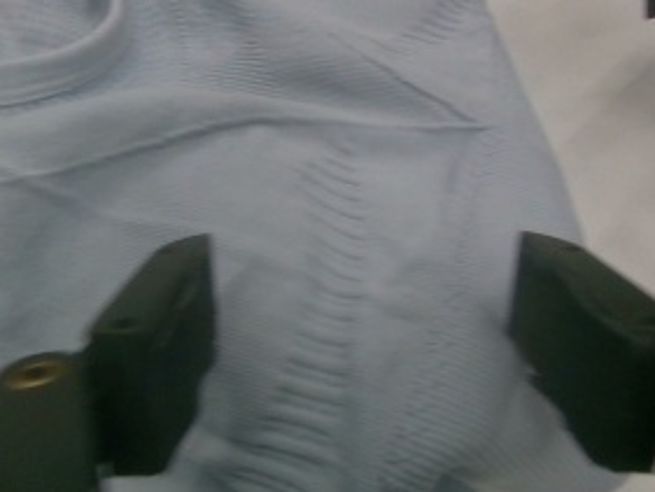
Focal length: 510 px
the shirt seen at (287, 169) camera distance - 15.4 cm
the surface at (150, 26)–the shirt seen at (287, 169) distance - 8.5 cm
range delta the surface at (224, 124) minus the surface at (465, 285) - 2.6 cm
depth at the surface at (64, 395) - 6.0 cm
farther target (the surface at (150, 26), the surface at (348, 276)) - The surface at (150, 26)
farthest of the surface at (572, 159) and the surface at (87, 255) - The surface at (572, 159)
range the surface at (465, 285) to the surface at (64, 395) - 10.1 cm
